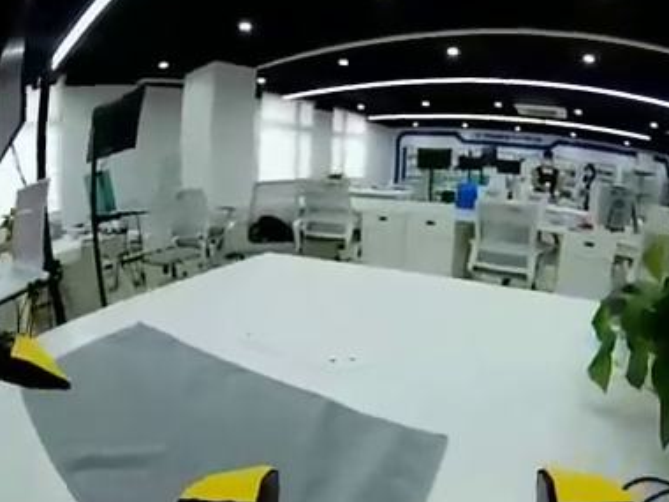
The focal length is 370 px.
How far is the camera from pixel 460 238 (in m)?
2.769

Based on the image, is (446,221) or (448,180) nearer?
(446,221)

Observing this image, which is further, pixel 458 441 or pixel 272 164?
pixel 272 164

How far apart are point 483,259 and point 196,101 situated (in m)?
3.975

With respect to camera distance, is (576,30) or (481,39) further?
(481,39)

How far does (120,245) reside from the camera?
7.587 ft

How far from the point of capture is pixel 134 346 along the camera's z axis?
2.166 ft

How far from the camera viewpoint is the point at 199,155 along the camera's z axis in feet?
14.429

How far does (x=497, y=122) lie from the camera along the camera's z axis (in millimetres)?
5697

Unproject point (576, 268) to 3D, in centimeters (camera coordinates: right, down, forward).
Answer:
(166.5, 7.3, 220.3)

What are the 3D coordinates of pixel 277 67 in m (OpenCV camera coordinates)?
(-0.968, -2.844, 5.261)

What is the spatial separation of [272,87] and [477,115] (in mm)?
3481

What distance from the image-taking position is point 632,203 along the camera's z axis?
248.4cm

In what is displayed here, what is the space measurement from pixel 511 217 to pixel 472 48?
2.877m

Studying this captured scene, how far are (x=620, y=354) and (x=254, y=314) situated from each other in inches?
29.90

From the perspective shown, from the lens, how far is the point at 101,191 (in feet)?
5.881

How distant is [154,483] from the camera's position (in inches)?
12.56

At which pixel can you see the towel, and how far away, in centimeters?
(219, 425), 42.9 centimeters
